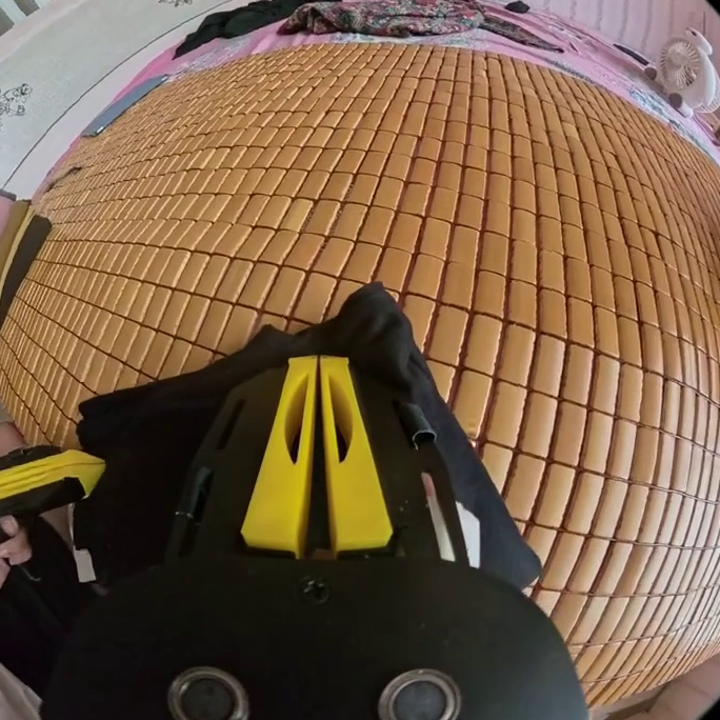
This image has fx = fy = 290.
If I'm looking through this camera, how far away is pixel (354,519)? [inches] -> 2.4
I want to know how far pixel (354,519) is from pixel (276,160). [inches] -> 11.8
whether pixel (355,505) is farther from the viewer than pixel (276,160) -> No
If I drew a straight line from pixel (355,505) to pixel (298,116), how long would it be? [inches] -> 14.7
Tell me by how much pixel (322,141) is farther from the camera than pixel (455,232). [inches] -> 1.7
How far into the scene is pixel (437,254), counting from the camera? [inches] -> 7.6
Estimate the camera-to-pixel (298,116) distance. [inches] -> 10.4
